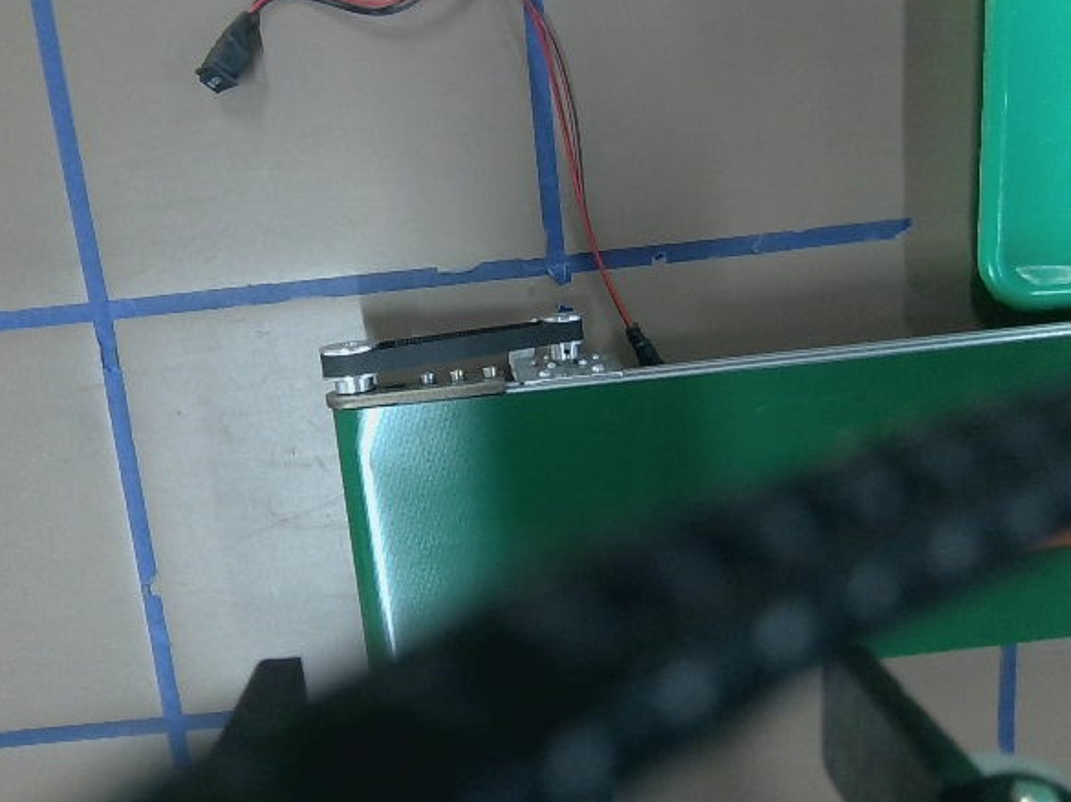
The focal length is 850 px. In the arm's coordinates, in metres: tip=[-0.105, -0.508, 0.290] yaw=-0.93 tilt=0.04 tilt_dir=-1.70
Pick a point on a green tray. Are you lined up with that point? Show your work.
Green tray: pixel (1024, 231)
Going straight down, the gripper lands at: (507, 425)
Gap right in the picture ≈ 0.271 m
Gap up in the picture ≈ 0.082 m
Picture right, in the arm's axes = (cos(yaw), sin(yaw)) = (cos(-0.93), sin(-0.93)) = (0.598, -0.802)
Picture up, in the arm's axes = (-sin(yaw), cos(yaw)) = (0.802, 0.598)
Move = gap right × picture right + gap up × picture up = 0.271 × (0.598, -0.802) + 0.082 × (0.802, 0.598) = (0.228, -0.168) m
Target = tip + move = (-0.105, -0.508) + (0.228, -0.168) = (0.123, -0.676) m
Length of the move = √(0.228² + (-0.168)²) = 0.283 m
Lined up (within 0.02 m)? 0.283 ≥ 0.02, so no
